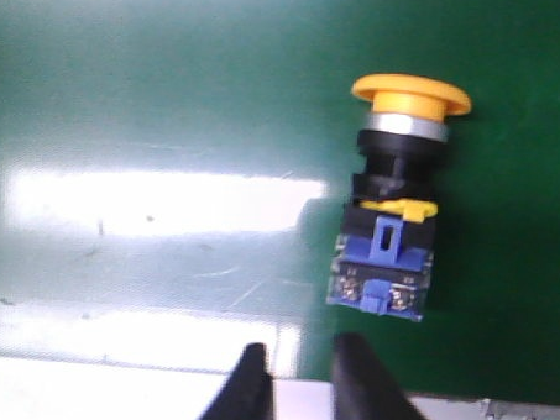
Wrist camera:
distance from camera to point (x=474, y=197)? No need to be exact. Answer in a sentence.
The picture puts point (x=474, y=197) at a depth of 213 mm.
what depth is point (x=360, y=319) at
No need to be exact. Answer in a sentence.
Point (x=360, y=319) sits 217 mm from the camera.
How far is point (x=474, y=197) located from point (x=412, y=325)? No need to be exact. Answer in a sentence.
In the real scene, point (x=474, y=197) and point (x=412, y=325) are separated by 50 mm, point to point.
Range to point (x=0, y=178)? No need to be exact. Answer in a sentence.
From the lens, point (x=0, y=178) is about 234 mm away.
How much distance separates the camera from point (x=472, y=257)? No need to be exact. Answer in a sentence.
Along the camera's viewing axis, point (x=472, y=257) is 212 mm out.
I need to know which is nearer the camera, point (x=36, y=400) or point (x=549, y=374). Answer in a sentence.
Weighing point (x=36, y=400) against point (x=549, y=374) for camera distance, the nearer is point (x=549, y=374).
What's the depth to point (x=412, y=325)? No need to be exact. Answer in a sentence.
Measured from the camera, point (x=412, y=325) is 215 mm away.
